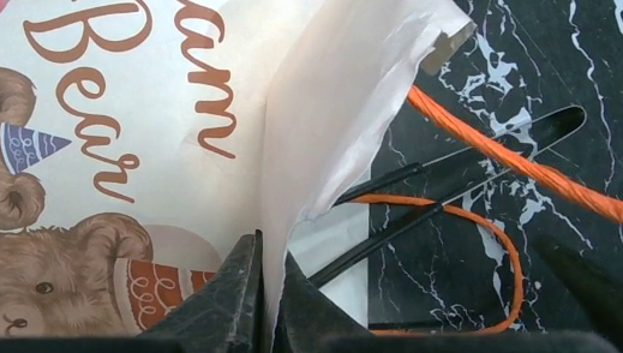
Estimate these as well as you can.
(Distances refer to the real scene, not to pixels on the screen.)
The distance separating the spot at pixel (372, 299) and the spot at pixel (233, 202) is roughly 168 millimetres.
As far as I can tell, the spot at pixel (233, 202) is 148 millimetres from the camera.
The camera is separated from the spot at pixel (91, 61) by 151 millimetres.
